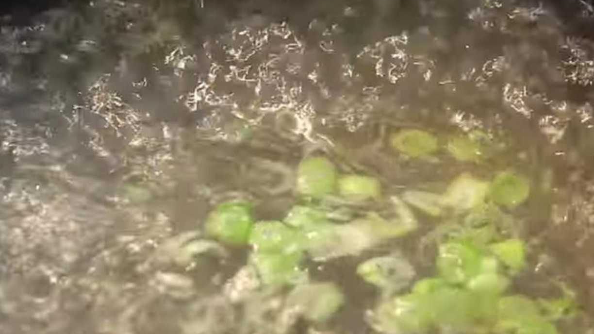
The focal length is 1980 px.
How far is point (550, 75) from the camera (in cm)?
46.8
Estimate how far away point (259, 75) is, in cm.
46.8
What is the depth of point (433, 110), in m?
0.46
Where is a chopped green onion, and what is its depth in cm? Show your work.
Pixel: (316, 300)
Edge pixels: (287, 299), (343, 302)
Size in pixels = √((343 - 287)² + (302 - 299)²) = 56 px
Actual size ≈ 1.2 cm
Depth = focal length · actual size / size in pixels = 1980 · 1.2 / 56 = 42.4 cm
